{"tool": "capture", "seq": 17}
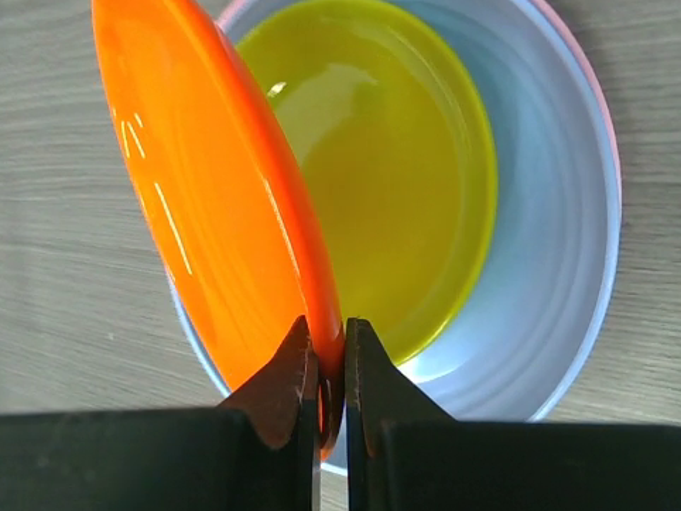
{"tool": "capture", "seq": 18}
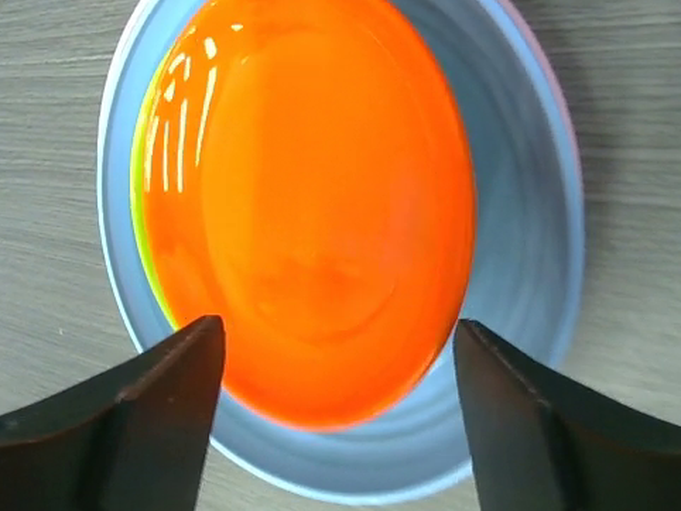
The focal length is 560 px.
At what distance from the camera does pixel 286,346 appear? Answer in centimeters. 20.3 cm
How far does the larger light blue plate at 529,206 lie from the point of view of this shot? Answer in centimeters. 17.3 cm
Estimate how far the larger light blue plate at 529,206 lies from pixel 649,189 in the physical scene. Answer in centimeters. 3.5 cm
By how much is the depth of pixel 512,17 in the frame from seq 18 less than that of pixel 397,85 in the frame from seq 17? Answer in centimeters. 6.1 cm
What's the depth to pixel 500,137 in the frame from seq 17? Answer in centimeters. 19.7 cm
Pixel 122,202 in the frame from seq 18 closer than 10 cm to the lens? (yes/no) no
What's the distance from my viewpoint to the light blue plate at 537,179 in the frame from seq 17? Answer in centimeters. 19.2 cm
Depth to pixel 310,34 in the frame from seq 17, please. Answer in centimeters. 21.9 cm
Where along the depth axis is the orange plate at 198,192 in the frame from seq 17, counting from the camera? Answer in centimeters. 19.5 cm
